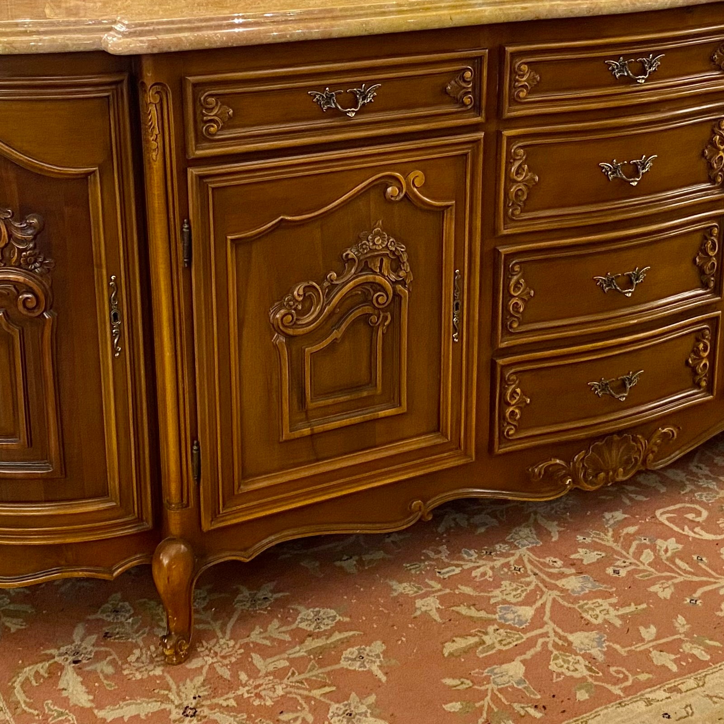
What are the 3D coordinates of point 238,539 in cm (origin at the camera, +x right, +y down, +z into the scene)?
(-19, 28, 202)

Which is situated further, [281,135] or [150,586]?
[150,586]

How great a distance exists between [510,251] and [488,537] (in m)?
0.59

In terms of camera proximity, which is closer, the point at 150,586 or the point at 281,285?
the point at 281,285

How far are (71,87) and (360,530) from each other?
0.86m

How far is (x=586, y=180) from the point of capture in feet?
6.77

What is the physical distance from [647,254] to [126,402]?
0.93 m

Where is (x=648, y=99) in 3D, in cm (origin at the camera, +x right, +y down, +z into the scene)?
(47, -43, 205)

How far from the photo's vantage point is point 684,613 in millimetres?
2112

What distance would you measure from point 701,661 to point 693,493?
55 cm

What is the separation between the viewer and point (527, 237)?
2.05 metres

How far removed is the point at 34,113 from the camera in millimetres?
1698

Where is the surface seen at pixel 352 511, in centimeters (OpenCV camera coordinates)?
(-1, 24, 209)

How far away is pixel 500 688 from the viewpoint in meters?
1.94

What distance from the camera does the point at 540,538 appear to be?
92.2 inches

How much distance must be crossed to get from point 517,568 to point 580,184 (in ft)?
2.25

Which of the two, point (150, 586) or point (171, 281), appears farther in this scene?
point (150, 586)

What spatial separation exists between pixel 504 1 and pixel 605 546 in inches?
39.8

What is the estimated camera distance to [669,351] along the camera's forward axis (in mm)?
2279

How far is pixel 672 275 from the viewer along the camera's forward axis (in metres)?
2.22

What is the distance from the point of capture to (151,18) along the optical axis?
1.67 metres
